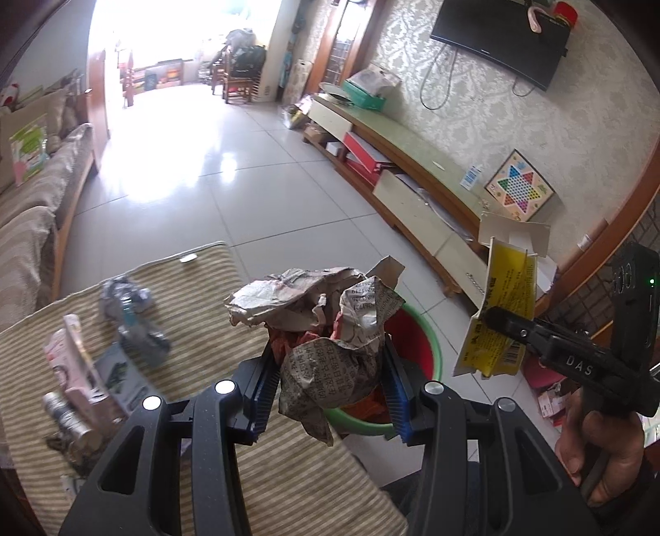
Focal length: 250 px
Quick one: the point at x=288, y=441 nearer the lens than the point at x=417, y=74? True or false? True.
Find the depth of the point at x=493, y=164. About 104.3 centimetres.
Give me the range from the camera to the point at x=366, y=232. About 123.2 centimetres.
Compute the norm of the vector from the point at x=533, y=275 to the point at x=417, y=74. About 166.2 centimetres.
nearer the camera? the point at x=298, y=127 or the point at x=403, y=212 The point at x=403, y=212.
Checking: how far is the point at x=533, y=275 from my camera right now? About 16.4 centimetres.
If you measured straight from the point at x=366, y=232 to the point at x=288, y=441 with a ruler, what would you get? About 109.6 centimetres.
